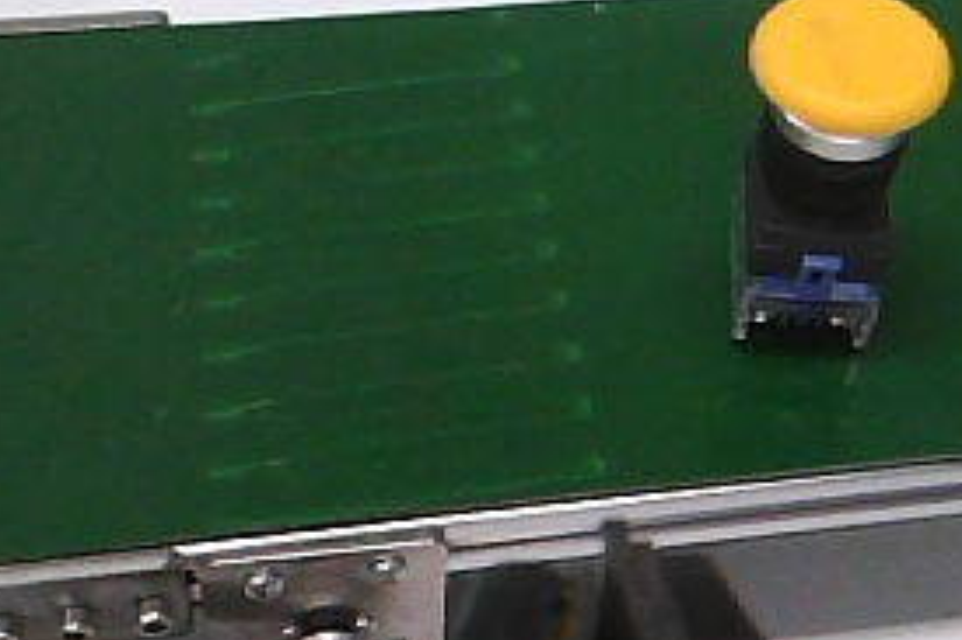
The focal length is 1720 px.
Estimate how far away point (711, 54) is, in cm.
43.7
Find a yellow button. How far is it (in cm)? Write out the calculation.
Position in the image: (848, 57)
Opposite edges: (750, 61), (949, 61)
Apparent size = 949 − 750 = 199 px
Real size ≈ 3.8 cm
Distance = focal length × real size / apparent size = 1720 × 3.8 / 199 = 32.8 cm
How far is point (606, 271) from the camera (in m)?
0.390
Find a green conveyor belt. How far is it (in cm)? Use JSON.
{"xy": [327, 271], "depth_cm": 38.5}
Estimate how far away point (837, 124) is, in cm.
32.5
